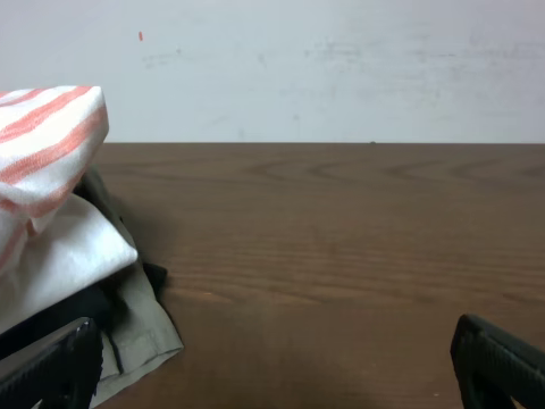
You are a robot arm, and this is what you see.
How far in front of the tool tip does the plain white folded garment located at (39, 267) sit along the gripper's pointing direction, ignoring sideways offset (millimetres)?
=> In the gripper's forward direction, the gap from the tips to the plain white folded garment located at (39, 267) measures 94 millimetres.
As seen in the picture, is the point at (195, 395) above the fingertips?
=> No.
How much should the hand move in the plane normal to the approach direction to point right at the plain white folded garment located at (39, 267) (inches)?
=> The alignment correction needed for the plain white folded garment located at (39, 267) in the gripper frame is 4.9 inches to the left and 1.8 inches down.
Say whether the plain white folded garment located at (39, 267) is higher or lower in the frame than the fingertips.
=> In the frame, the plain white folded garment located at (39, 267) appears higher than the fingertips.
